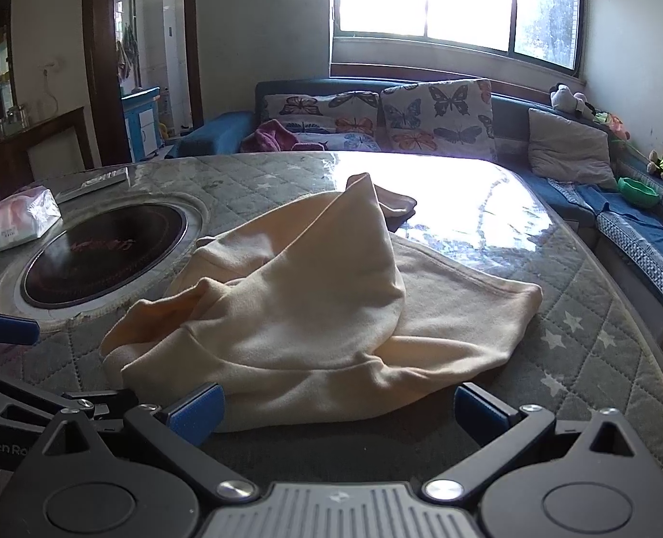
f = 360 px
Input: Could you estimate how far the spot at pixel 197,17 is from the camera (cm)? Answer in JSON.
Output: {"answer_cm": 160.0}
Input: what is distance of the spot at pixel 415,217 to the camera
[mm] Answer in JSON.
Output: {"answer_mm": 410}
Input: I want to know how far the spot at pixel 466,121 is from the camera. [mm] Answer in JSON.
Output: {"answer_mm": 1691}
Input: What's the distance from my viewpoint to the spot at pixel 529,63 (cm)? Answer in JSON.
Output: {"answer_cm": 214.1}
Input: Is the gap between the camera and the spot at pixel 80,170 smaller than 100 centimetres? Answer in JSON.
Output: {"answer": false}
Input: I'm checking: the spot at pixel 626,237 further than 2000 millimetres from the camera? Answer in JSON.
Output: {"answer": false}
